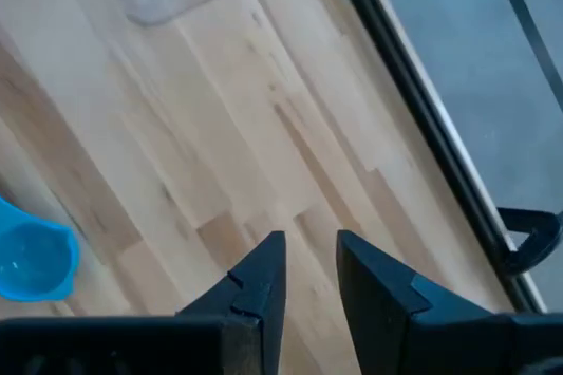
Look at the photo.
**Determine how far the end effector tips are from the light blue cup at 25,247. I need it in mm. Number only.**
294

